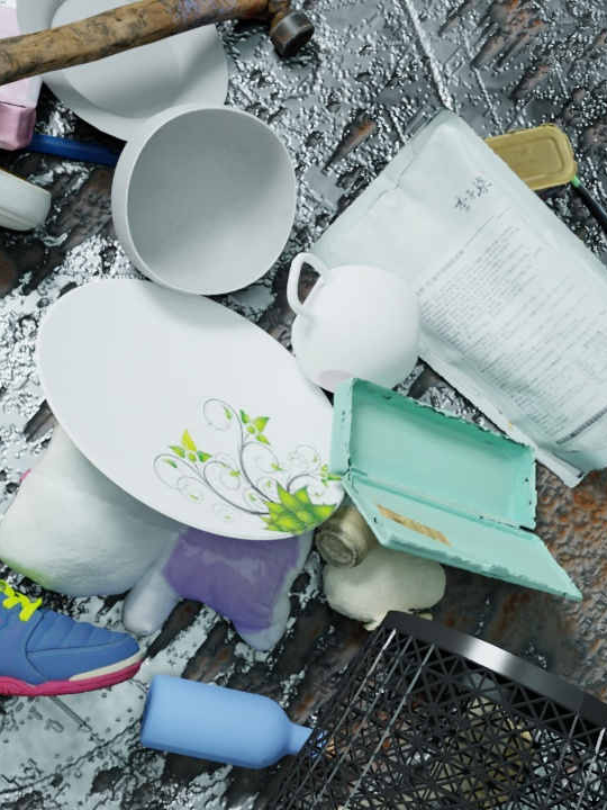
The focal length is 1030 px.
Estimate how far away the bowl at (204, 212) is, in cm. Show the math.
Endpoints: (204, 106), (204, 295)
Real size ≈ 13.5 cm
Size in the image = 295 - 106 = 189 px
Depth = focal length × real size / size in the image = 1030 × 13.5 / 189 = 73.6 cm
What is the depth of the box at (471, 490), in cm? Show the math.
Endpoints: (338, 386), (579, 599)
Real size ≈ 21.7 cm
Size in the image = √((579 - 338)² + (599 - 386)²) = 322 px
Depth = focal length × real size / size in the image = 1030 × 21.7 / 322 = 69.4 cm
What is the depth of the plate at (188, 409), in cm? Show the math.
Endpoints: (48, 308), (340, 503)
Real size ≈ 23.5 cm
Size in the image = √((340 - 48)² + (503 - 308)²) = 351 px
Depth = focal length × real size / size in the image = 1030 × 23.5 / 351 = 69.0 cm
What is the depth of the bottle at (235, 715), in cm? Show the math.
Endpoints: (143, 709), (305, 742)
Real size ≈ 11.1 cm
Size in the image = √((305 - 143)² + (742 - 709)²) = 165 px
Depth = focal length × real size / size in the image = 1030 × 11.1 / 165 = 69.3 cm
